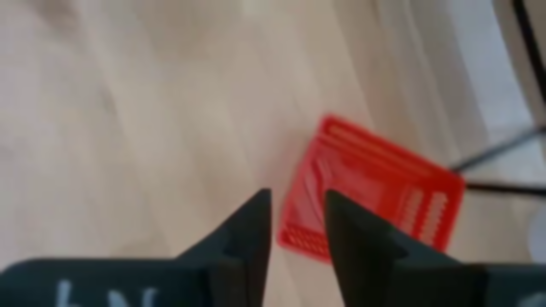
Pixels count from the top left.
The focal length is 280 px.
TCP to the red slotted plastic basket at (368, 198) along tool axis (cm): 16.0
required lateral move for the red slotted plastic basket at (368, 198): right
